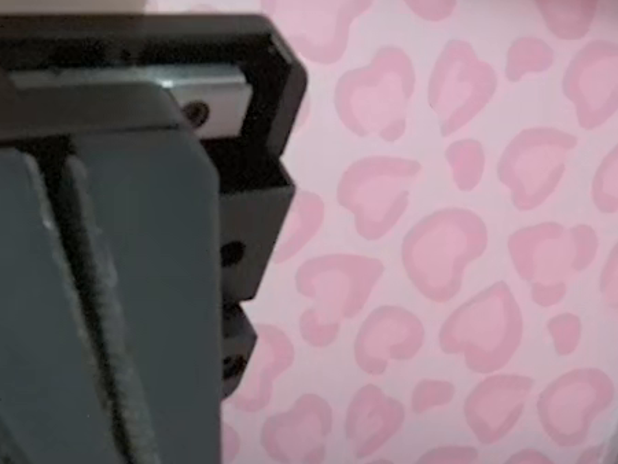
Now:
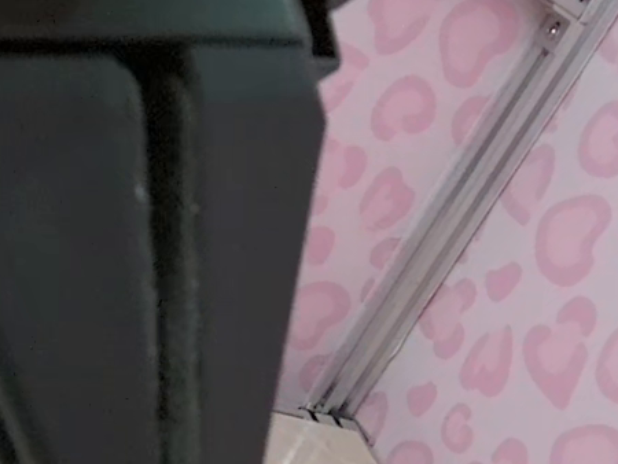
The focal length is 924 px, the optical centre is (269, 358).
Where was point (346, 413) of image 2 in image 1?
out of view
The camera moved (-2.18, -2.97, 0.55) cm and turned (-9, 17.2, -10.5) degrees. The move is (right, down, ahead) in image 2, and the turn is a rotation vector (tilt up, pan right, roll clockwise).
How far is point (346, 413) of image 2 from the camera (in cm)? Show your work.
In image 1: out of view, so can't triangulate
Estimated depth ≈ 90.0 cm
